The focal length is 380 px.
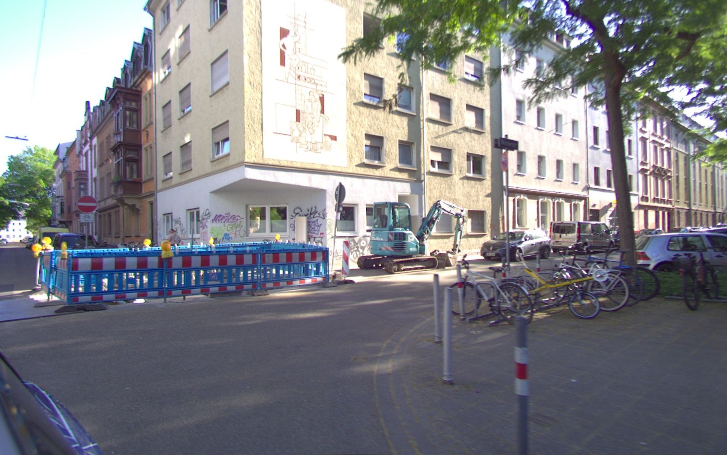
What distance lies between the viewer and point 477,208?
857 inches

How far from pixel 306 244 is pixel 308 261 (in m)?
5.33

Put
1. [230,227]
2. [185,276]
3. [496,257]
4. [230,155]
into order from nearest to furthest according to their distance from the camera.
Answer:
[185,276] < [230,155] < [230,227] < [496,257]

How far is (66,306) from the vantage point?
7.41 metres

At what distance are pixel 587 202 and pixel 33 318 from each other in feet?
111

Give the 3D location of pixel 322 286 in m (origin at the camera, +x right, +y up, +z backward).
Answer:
(-0.99, -1.65, -10.67)

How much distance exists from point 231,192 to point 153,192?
11.0 meters

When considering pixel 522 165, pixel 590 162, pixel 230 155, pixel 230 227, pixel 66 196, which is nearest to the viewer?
pixel 230 155

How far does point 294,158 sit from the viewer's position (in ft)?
48.8

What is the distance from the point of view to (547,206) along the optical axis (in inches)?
1061

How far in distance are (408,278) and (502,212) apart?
12185mm

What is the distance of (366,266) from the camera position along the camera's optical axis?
14.5 meters

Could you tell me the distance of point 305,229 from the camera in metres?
15.6

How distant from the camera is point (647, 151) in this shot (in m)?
39.6

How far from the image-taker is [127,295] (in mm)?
10832

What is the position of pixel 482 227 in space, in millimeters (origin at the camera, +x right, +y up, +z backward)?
(7370, -64, -22273)

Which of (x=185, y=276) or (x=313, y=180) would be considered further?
(x=313, y=180)

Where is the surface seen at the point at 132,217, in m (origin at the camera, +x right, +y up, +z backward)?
(-15.62, 0.58, -26.19)

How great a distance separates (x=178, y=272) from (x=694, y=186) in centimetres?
6391

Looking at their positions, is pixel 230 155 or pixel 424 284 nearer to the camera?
pixel 424 284

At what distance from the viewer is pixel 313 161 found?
50.4ft

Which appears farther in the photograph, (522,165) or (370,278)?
(522,165)

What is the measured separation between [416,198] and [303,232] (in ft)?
20.7
